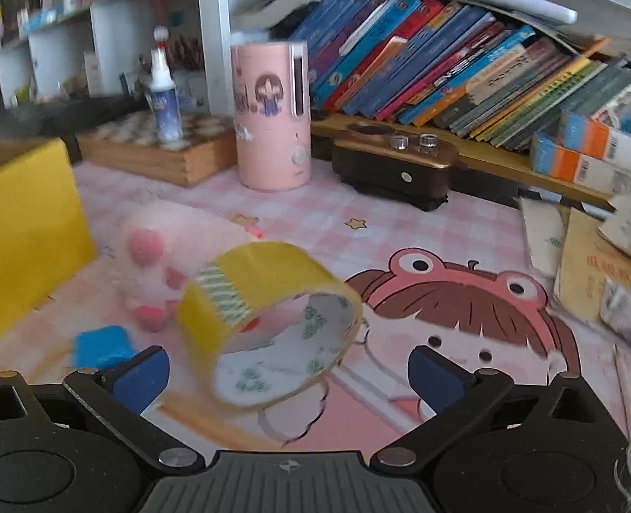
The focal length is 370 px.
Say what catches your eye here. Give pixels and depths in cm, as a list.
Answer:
- wooden box [159,153]: 41.1 cm
- yellow tape roll [250,288]: 15.5 cm
- spray bottle [163,98]: 39.4 cm

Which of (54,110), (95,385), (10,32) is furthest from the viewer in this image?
(10,32)

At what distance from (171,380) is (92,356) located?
0.051 m

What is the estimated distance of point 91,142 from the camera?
480mm

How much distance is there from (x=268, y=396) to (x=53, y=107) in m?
0.902

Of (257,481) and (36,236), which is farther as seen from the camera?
(36,236)

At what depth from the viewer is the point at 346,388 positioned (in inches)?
8.08

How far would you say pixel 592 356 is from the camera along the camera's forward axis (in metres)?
0.213

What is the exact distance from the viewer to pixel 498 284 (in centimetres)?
28.0

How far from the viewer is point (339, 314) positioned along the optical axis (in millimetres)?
201

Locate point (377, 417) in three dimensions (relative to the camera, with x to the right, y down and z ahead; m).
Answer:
(0.035, 0.088, 0.189)

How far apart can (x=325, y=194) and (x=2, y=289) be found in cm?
32.7

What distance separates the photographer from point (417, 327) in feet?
0.804

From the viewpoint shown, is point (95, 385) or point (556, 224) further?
point (556, 224)

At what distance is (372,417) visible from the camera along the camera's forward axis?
19.0cm

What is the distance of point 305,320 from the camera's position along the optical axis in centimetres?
22.2

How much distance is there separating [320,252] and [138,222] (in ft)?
0.512

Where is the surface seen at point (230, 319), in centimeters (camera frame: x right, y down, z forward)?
(-3.4, 2.5, 14.7)
